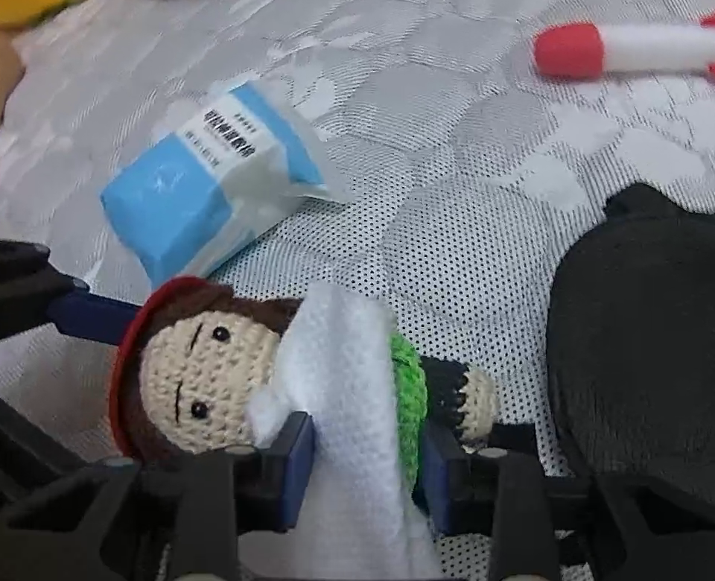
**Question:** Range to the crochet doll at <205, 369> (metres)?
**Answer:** 0.169 metres.

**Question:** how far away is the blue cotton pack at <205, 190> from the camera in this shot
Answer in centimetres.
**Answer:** 23.9 centimetres.

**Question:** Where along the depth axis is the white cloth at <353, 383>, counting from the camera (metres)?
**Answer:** 0.139 metres.

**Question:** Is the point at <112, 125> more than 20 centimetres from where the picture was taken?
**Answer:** Yep.

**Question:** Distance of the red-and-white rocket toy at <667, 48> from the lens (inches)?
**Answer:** 10.2 inches.

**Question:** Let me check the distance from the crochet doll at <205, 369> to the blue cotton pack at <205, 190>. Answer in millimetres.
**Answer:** 100 millimetres.

